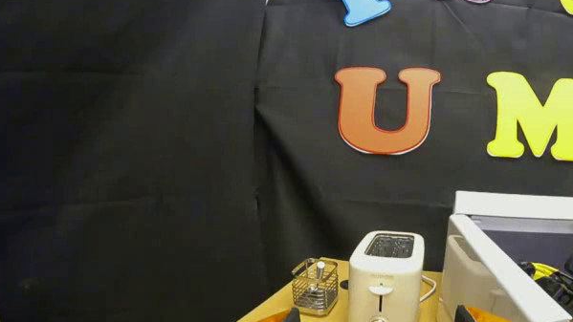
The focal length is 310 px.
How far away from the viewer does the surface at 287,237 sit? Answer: Around 0.907 m.
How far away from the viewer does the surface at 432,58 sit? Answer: Around 0.770 m.
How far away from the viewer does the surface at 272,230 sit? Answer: Around 0.911 m.
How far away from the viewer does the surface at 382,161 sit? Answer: Around 0.810 m.
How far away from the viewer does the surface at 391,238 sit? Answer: Around 0.537 m.
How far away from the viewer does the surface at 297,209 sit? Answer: Around 0.908 m.
